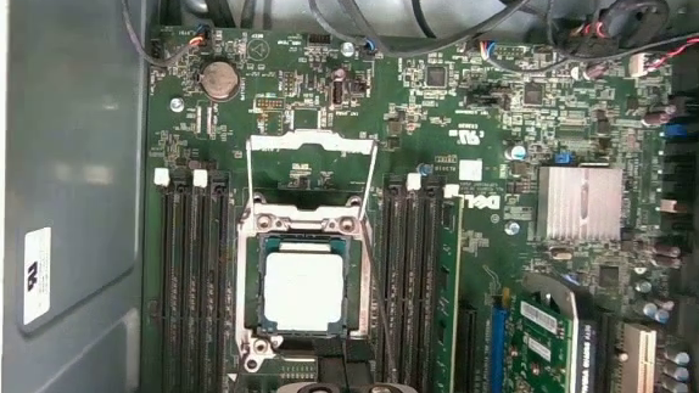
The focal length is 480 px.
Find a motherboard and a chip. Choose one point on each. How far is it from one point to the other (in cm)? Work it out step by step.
Motherboard: at (445, 208), depth ≈ 26.9 cm
Chip: at (436, 72), depth ≈ 28.0 cm
Gap across the image ≈ 7.9 cm
Depth gap = 28.0 - 26.9 = 1.1 cm
Distance = √(gap across the image² + depth gap²) = √(7.9² + 1.1²) = 8.0 cm
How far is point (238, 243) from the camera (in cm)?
27.5
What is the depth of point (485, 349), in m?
0.286
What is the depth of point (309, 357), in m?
0.274
